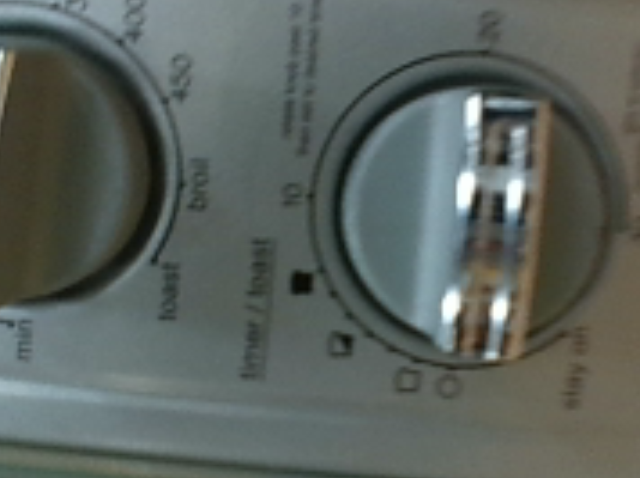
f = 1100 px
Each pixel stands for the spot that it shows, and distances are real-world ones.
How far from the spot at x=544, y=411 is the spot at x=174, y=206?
I get 6.0 cm.
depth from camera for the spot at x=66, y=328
15.3 cm.
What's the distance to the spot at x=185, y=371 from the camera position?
Its depth is about 15.4 cm.
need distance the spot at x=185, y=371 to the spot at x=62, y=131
Just about 3.7 cm.
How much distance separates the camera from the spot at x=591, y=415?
The camera is 15.6 cm from the spot at x=591, y=415.
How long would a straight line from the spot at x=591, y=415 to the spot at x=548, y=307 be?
It's about 1.9 cm.
